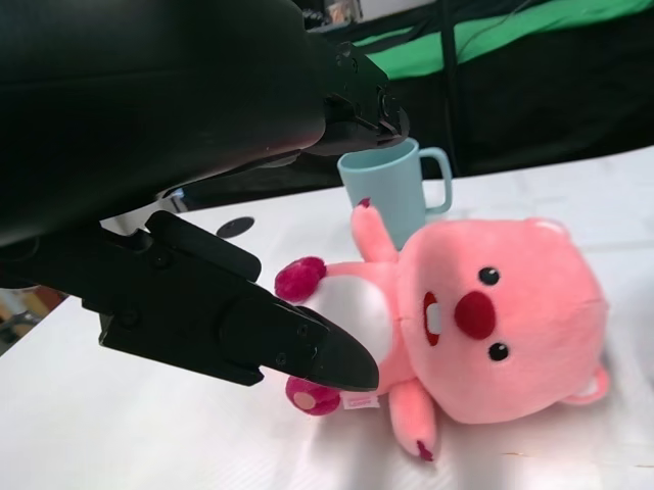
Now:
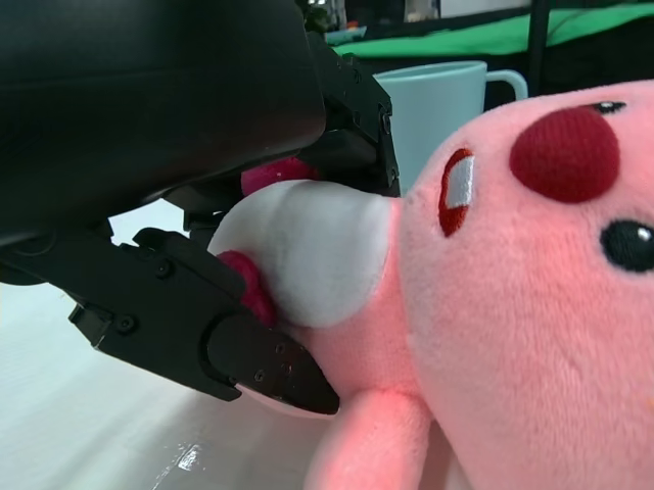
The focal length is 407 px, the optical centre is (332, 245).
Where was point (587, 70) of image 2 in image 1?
[493, 79]
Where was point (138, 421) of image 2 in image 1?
[272, 430]
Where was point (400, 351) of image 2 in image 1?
[410, 371]
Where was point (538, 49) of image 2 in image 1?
[451, 68]
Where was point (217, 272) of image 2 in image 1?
on the gripper
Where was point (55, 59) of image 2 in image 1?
on the gripper
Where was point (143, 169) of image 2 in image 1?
on the gripper
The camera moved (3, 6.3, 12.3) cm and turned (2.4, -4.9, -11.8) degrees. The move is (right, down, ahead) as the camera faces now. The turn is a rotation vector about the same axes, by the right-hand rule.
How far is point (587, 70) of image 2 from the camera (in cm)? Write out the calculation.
Same point in image 1: (493, 79)
Lens distortion: small
Corrected for the turn = (493, 79) rotated by (-2.4, 4.9, 11.8) degrees = (562, 133)
Shift in y = 133 - 70 = 63 px
Pixels from centre = 133 - 245 = -112 px
Depth = (focal length · move down - pixels from centre · move ahead) / shift = (407 · 6.3 - (-112) · 12.3) / 63 = (2564.1 - (-1377.6)) / 63 = 3941.7 / 63 = 62.6 cm
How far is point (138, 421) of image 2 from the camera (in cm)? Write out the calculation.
Same point in image 1: (272, 430)
Lens distortion: small
Corrected for the turn = (272, 430) rotated by (-2.4, 4.9, 11.8) degrees = (268, 435)
Shift in x = 268 - 138 = 130 px
Pixels from centre = 268 - 332 = -64 px
Depth = (focal length · move right - pixels from centre · move ahead) / shift = (407 · 3 - (-64) · 12.3) / 130 = (1221 - (-787.2)) / 130 = 2008.2 / 130 = 15.4 cm
